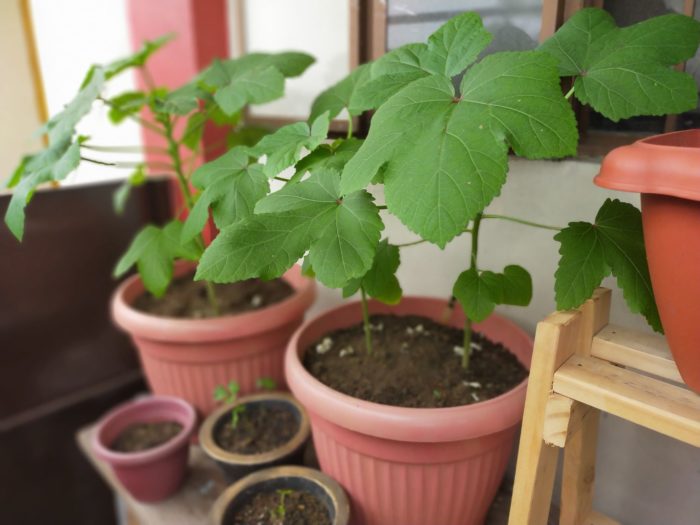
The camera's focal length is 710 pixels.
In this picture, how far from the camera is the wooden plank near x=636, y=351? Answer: 0.738 m
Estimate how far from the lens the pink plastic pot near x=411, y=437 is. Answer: 0.799 m
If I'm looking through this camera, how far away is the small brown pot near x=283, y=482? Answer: 0.945 m
